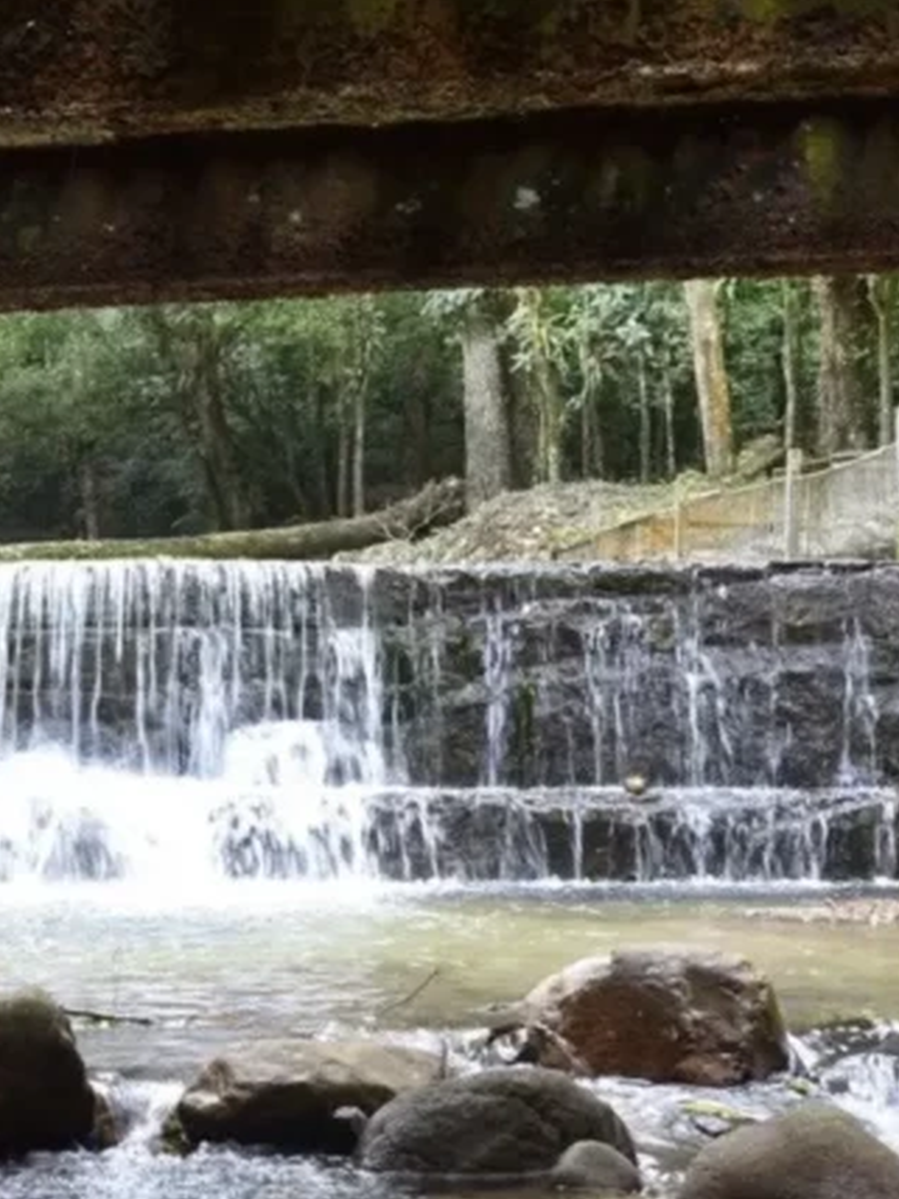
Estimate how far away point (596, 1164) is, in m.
6.234
